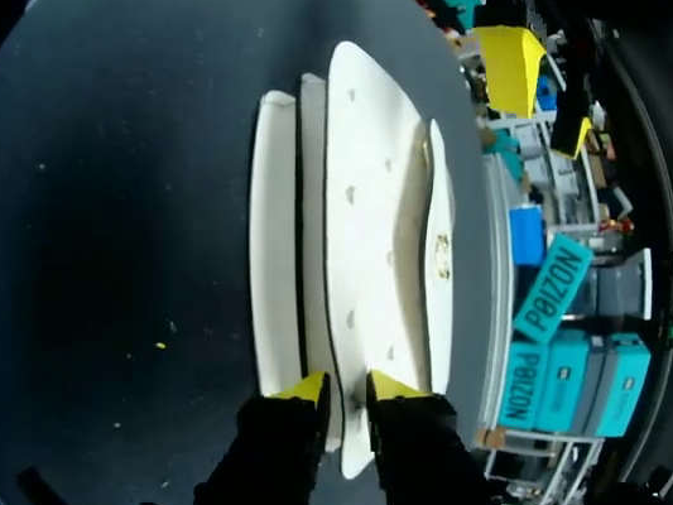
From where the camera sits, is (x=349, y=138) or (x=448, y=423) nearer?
(x=448, y=423)

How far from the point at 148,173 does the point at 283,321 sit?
99 mm

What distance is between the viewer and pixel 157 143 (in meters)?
0.094

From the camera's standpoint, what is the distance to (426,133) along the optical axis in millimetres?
159

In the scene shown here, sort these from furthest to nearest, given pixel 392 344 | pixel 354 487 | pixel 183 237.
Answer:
pixel 354 487 > pixel 392 344 > pixel 183 237

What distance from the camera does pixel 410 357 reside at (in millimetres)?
137

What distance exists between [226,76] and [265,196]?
0.253ft

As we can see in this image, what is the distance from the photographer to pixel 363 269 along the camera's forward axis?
0.109m

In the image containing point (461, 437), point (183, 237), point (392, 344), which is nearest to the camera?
point (183, 237)

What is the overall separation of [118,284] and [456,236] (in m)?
0.350

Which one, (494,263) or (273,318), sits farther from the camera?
(494,263)

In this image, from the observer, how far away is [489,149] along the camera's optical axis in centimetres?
187.3

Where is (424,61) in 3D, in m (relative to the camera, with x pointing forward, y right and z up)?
(0.335, 0.137, 0.313)

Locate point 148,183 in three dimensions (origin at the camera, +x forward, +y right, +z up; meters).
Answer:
(0.092, -0.081, 0.031)

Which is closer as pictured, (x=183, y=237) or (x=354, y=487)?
(x=183, y=237)

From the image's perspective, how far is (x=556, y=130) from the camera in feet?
0.417

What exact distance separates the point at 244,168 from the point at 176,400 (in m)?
0.117

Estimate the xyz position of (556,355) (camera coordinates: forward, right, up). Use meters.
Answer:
(0.633, 0.747, -0.337)

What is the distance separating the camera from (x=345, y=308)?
0.100 meters

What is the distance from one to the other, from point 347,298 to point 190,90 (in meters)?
0.129

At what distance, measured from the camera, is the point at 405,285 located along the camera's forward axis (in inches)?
5.36

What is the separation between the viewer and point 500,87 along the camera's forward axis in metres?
0.078

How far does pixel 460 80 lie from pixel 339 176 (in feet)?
2.037
